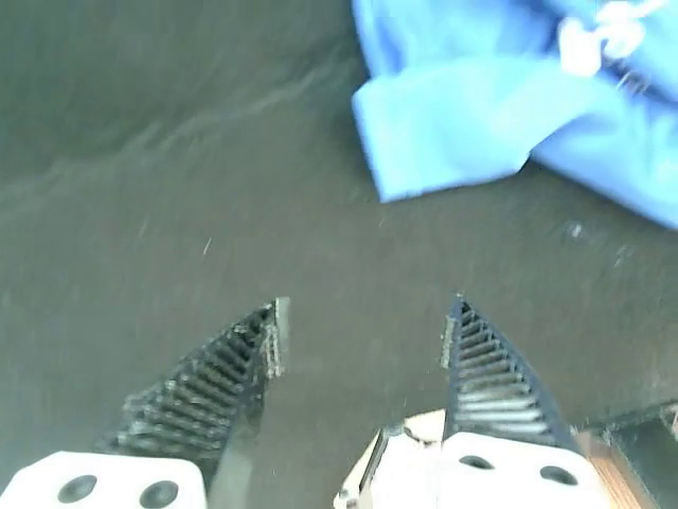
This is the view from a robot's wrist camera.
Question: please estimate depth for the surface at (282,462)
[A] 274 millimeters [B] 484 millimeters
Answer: A

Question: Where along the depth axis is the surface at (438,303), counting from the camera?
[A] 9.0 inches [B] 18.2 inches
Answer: A

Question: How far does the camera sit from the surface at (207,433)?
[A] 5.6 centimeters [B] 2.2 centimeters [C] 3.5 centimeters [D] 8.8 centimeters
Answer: D

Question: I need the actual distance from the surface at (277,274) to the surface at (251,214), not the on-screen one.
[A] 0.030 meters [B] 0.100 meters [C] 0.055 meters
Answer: A

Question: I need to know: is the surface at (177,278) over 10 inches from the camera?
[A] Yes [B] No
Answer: B

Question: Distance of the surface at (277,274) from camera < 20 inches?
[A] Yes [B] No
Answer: A

